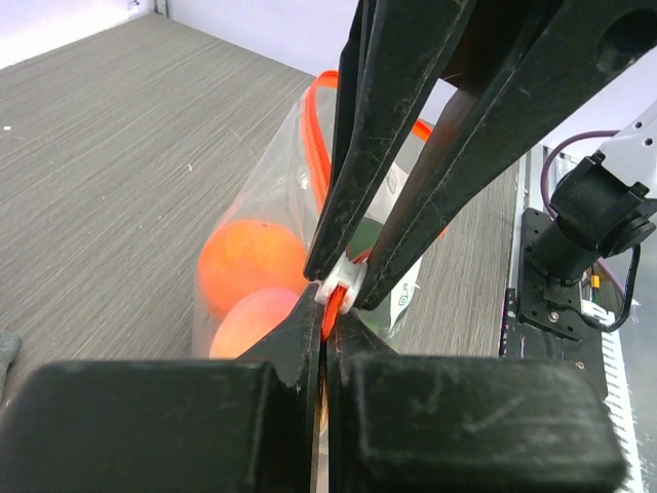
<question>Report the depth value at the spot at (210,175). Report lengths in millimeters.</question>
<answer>478 mm</answer>
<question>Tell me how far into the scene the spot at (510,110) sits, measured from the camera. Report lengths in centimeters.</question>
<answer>7.7 cm</answer>
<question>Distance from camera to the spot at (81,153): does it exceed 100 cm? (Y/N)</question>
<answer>N</answer>
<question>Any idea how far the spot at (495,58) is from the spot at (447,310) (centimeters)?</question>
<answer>36.3 cm</answer>
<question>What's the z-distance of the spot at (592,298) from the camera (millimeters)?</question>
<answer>476 mm</answer>
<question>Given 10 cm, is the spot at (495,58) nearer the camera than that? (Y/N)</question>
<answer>Y</answer>
